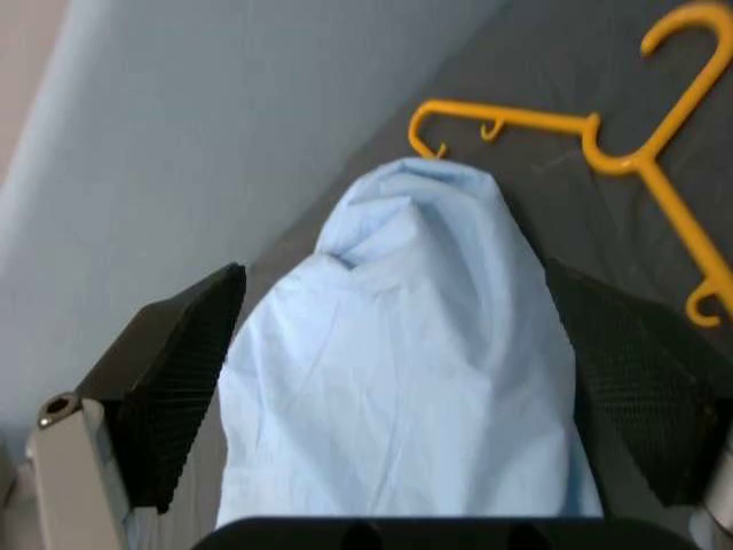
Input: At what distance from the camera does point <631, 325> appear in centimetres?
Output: roughly 8.5 centimeters
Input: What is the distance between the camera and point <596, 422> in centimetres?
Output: roughly 24.2 centimeters
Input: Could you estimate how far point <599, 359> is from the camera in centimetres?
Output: roughly 9.6 centimeters
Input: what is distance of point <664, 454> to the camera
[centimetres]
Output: roughly 7.6 centimeters
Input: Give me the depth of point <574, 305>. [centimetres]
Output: roughly 10.7 centimeters
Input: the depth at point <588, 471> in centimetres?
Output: roughly 22.6 centimeters
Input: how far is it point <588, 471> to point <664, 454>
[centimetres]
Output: roughly 17.8 centimeters
